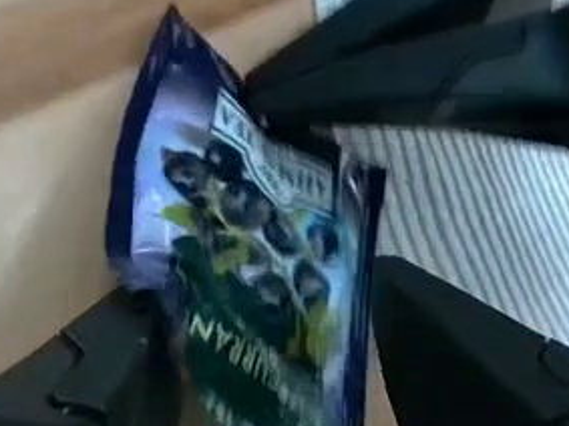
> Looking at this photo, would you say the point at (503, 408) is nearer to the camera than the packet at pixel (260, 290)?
Yes
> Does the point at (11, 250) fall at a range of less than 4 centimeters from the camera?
No
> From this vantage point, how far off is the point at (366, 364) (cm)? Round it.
That's 13 centimeters.
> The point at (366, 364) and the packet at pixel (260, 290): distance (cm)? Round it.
3 centimeters
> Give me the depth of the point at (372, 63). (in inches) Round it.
Its depth is about 5 inches.
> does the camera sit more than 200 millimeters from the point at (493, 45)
No
